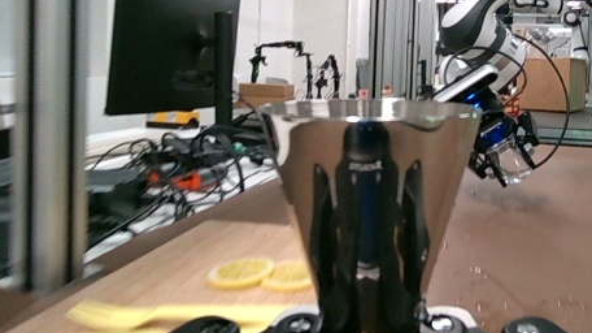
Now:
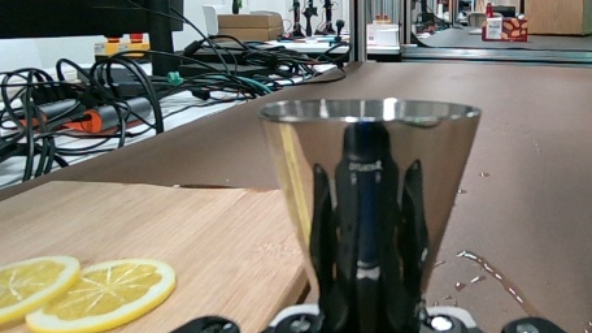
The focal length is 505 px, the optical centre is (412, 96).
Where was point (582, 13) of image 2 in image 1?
[569, 91]
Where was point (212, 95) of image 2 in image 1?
[265, 162]
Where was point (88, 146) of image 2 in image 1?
[197, 199]
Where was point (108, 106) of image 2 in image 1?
[204, 168]
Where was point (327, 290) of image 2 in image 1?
on the gripper
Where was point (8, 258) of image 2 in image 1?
[222, 256]
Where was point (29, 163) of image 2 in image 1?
[175, 208]
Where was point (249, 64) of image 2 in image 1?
hidden
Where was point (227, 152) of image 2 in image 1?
hidden
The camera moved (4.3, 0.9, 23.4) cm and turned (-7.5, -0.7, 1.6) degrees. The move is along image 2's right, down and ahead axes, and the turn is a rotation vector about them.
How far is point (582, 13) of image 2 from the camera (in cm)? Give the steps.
Same point in image 1: (569, 91)
Lens distortion: small
With the camera's turn undone = (569, 91) rotated by (7.5, 0.7, -1.6) degrees = (576, 20)
Disparity in y = 20 - 13 = 7 px, too small to triangulate
Depth ≈ 262.7 cm
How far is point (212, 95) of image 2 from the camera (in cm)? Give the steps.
Same point in image 1: (265, 162)
Lens distortion: small
With the camera's turn undone = (265, 162) rotated by (7.5, 0.7, -1.6) degrees = (274, 99)
Disparity in x = 274 - 212 = 62 px
Pixels from centre = 274 - 412 = -138 px
Depth = (focal length * move right - pixels from centre * move ahead) / disparity = (505 * 4.3 - (-138) * 23.4) / 62 = (2171.5 - (-3229.2)) / 62 = 5400.7 / 62 = 87.1 cm
